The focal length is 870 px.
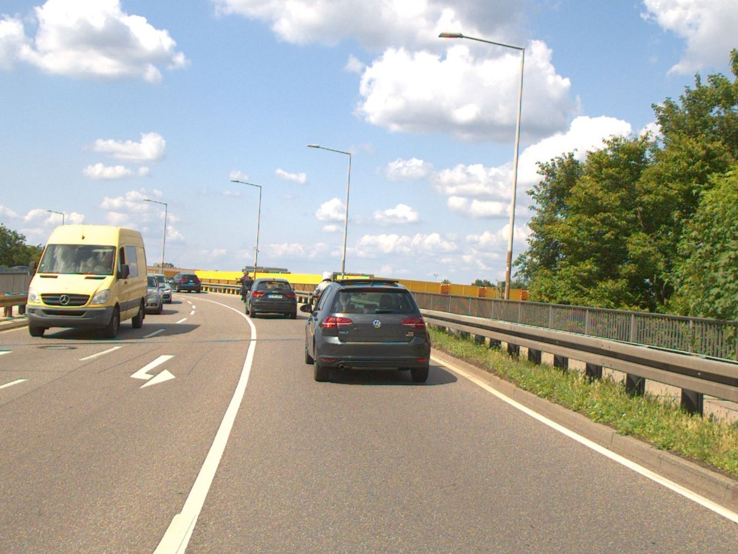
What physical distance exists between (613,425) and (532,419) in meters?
1.22

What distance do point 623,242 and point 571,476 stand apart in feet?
60.1

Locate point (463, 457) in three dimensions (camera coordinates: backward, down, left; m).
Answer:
(-7.49, 1.48, -0.81)

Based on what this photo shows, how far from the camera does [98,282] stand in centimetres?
2022

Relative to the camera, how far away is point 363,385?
40.6 feet

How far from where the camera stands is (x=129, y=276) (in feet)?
69.3

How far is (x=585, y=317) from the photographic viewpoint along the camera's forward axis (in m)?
19.7

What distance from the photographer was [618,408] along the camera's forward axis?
29.7 ft

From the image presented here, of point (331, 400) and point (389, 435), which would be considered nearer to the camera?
point (389, 435)

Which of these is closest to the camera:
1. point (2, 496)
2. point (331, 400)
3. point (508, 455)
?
point (2, 496)

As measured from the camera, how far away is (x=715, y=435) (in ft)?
24.6

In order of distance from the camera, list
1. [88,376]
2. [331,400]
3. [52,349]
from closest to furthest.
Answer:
1. [331,400]
2. [88,376]
3. [52,349]

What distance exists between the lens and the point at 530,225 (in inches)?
1074

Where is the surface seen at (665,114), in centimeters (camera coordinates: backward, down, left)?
(-2432, -431, -825)

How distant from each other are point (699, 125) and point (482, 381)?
13.7 m

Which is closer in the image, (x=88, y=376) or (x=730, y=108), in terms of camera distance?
(x=88, y=376)

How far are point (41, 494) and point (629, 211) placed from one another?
68.2ft

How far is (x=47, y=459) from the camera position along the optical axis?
281 inches

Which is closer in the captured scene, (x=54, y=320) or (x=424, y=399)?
(x=424, y=399)

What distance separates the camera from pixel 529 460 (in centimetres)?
747

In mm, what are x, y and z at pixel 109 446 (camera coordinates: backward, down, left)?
(-7730, 1447, 2326)

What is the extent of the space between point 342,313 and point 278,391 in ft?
4.38

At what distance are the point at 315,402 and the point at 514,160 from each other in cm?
1751
